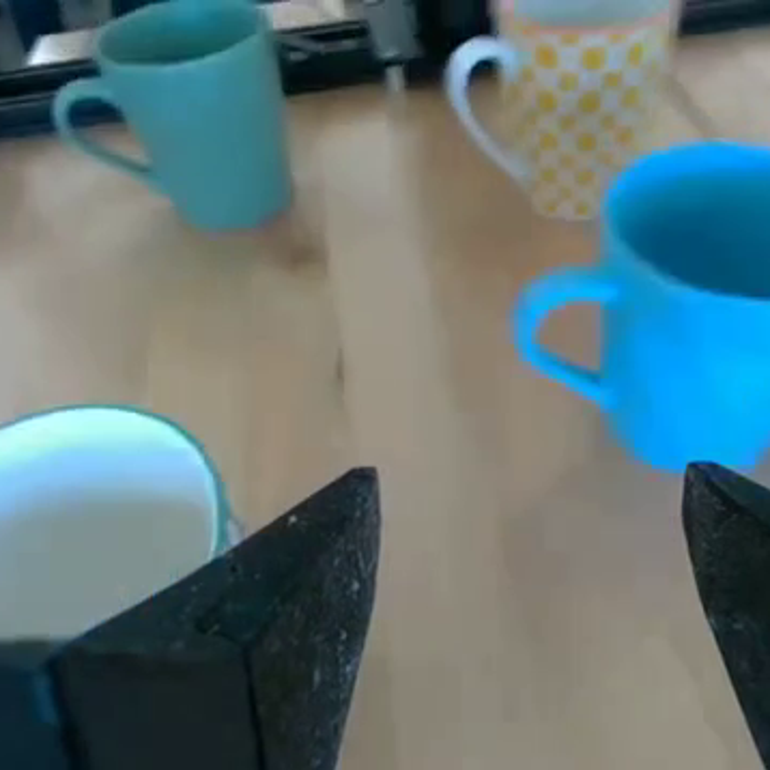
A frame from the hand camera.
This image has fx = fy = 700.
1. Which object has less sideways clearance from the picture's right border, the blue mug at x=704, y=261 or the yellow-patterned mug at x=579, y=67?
the blue mug
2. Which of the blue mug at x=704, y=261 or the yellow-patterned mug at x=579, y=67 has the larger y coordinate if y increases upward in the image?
the yellow-patterned mug
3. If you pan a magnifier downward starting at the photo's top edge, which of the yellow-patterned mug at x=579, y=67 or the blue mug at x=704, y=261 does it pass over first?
the yellow-patterned mug
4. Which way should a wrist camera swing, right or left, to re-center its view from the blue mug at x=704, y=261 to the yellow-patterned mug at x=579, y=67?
left
